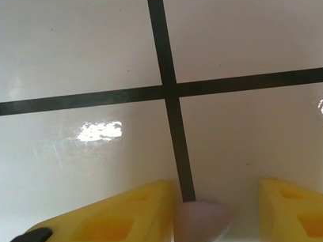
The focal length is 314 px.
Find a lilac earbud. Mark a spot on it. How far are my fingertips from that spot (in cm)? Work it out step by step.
Where the fingertips would meet: pixel (214, 195), depth ≈ 9.3 cm
Lilac earbud: pixel (202, 220), depth ≈ 9.1 cm
Ahead = object depth - fingertip depth = 9.1 - 9.3 = -0.2 cm
Right of the fingertips ≈ -0.4 cm
Down from the fingertips ≈ 0.7 cm
Straight-line distance = √(ahead² + right² + down²) = √((-0.2)² + (-0.4)² + 0.7²) = 0.8 cm
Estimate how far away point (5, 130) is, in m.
0.091
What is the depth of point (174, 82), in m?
0.084
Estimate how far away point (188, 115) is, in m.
0.087
